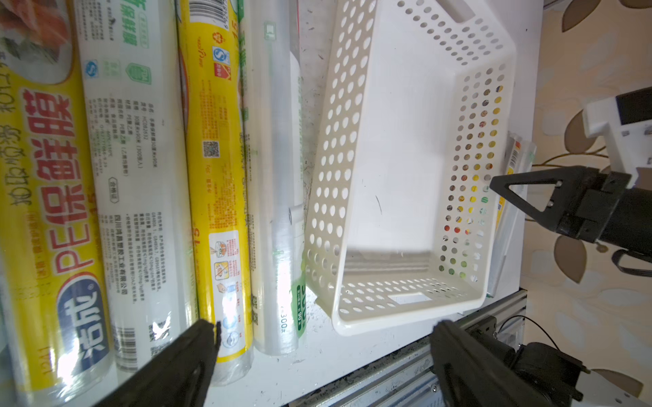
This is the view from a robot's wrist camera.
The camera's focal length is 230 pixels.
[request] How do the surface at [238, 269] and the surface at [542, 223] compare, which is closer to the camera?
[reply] the surface at [238, 269]
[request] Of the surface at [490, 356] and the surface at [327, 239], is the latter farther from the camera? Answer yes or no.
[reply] yes
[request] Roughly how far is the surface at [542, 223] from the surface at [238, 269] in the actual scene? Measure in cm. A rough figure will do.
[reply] 31 centimetres
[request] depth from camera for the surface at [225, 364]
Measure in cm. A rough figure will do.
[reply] 17 centimetres
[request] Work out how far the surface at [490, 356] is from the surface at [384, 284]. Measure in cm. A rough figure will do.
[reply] 21 centimetres
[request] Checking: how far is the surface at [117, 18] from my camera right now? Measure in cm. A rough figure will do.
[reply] 12 centimetres
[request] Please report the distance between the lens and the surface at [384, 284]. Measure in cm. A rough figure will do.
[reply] 28 centimetres
